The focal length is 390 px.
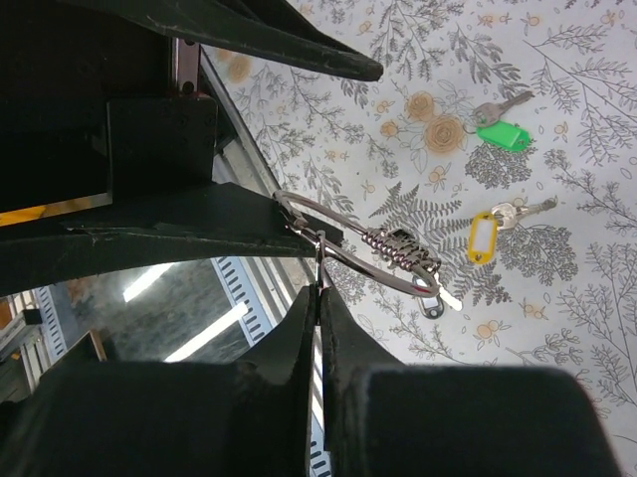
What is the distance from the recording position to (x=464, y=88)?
38.0cm

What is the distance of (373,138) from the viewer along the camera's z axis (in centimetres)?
41.9

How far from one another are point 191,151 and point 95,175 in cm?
4.0

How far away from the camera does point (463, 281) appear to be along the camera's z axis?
0.368 meters

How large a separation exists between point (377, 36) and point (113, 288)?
1.673ft

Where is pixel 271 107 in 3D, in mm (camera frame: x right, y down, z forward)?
(-63, -168, 483)

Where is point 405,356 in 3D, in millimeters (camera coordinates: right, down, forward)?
(83, 113, 387)

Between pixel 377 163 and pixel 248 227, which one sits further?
pixel 377 163

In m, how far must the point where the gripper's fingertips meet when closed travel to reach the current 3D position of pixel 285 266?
0.310

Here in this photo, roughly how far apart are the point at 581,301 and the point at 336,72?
0.316 meters

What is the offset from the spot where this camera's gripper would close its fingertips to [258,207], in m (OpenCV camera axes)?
(-0.026, -0.034, 0.016)

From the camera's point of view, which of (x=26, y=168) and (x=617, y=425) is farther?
(x=617, y=425)

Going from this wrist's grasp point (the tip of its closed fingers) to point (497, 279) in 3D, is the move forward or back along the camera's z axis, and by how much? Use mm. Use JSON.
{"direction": "forward", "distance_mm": 205}

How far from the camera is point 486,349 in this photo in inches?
13.94

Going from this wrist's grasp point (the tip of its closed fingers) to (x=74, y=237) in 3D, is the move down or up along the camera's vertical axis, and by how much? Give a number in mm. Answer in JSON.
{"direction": "up", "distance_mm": 21}

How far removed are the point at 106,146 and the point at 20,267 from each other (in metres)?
0.053

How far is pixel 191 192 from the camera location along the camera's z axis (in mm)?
166

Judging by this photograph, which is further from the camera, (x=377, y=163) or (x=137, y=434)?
(x=377, y=163)

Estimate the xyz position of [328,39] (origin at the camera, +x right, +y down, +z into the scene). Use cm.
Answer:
(0.2, -6.2, 11.8)

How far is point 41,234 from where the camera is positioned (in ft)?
0.408

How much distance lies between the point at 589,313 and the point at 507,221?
0.332 feet

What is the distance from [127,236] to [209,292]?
0.383 meters

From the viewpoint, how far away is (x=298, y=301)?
0.400 ft

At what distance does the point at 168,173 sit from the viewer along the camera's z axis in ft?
0.558

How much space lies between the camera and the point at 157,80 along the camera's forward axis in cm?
15.7

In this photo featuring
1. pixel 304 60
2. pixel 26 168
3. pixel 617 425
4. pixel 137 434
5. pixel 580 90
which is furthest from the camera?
pixel 580 90

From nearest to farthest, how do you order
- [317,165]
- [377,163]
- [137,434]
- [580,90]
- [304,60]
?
[137,434]
[304,60]
[580,90]
[377,163]
[317,165]
